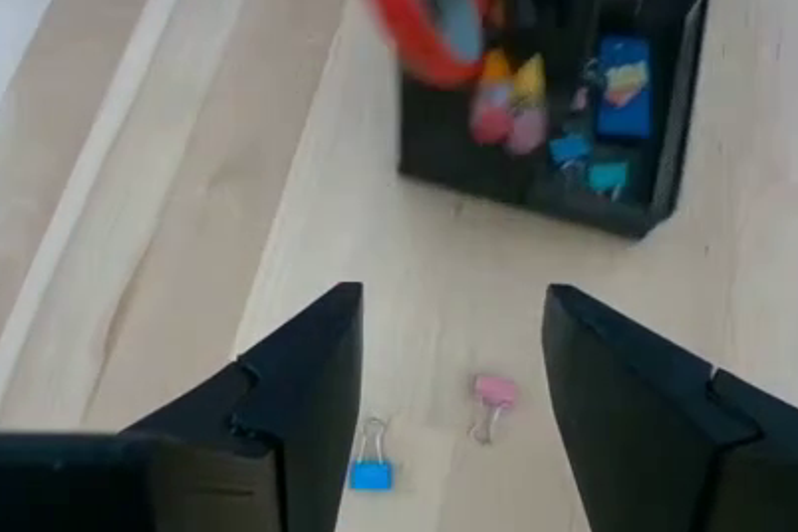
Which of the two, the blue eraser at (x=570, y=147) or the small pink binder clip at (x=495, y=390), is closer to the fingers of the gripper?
The small pink binder clip.

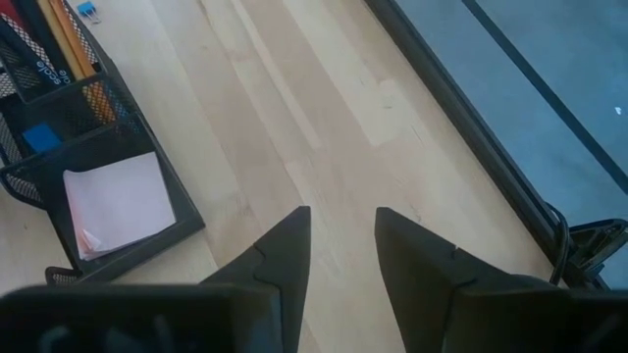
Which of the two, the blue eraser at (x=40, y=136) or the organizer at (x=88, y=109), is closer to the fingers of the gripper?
The organizer.

